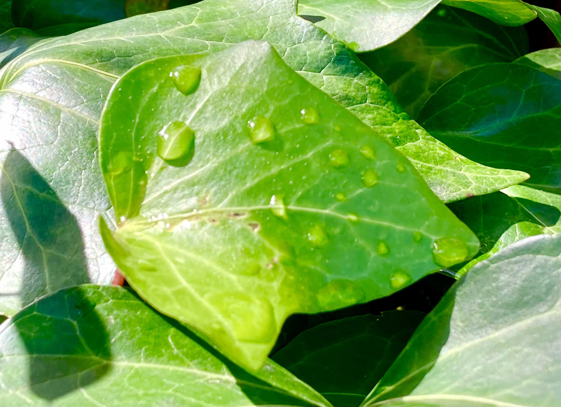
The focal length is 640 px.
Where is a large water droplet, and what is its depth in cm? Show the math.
Position in the image: (246, 315)
Endpoints: (214, 294), (275, 335)
Span in the image = √((275 − 214)² + (335 − 294)²) = 73 px
Real span ≈ 1.0 cm
Distance from the camera = focal length × real span ÷ span in the image = 640 × 1.0 ÷ 73 = 8.8 cm
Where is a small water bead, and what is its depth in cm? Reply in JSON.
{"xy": [175, 142], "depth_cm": 9.6}
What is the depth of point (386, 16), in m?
0.129
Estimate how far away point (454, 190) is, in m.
0.113
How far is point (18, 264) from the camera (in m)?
0.113
